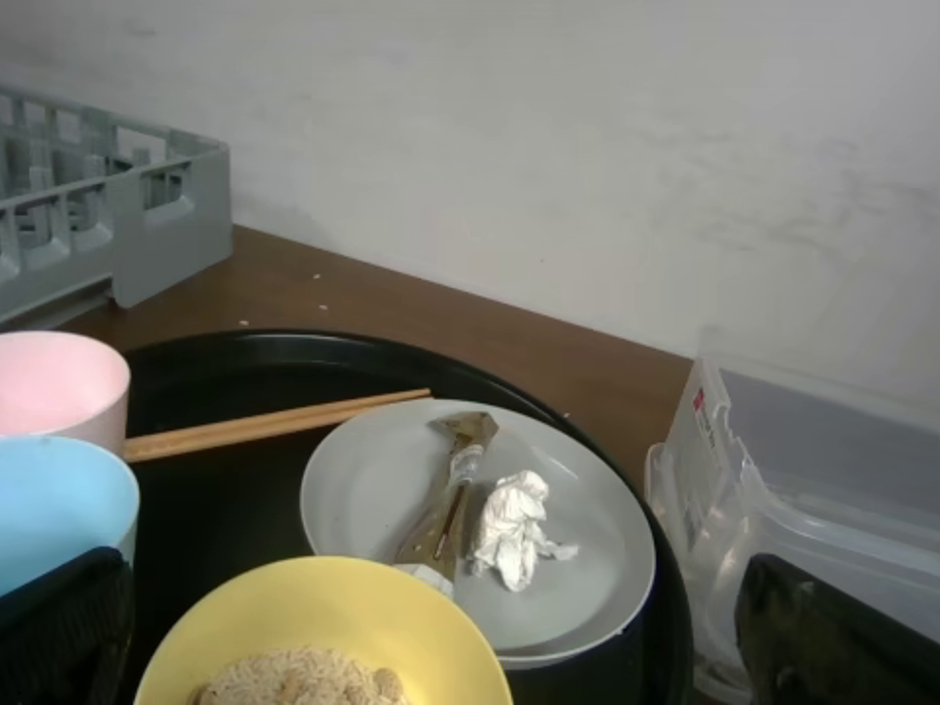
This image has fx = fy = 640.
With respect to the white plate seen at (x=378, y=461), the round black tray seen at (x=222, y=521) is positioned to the left in the frame.
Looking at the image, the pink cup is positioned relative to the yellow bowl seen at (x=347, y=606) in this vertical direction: up.
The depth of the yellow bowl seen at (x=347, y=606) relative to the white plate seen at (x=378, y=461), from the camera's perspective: closer.
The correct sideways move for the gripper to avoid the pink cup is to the right.
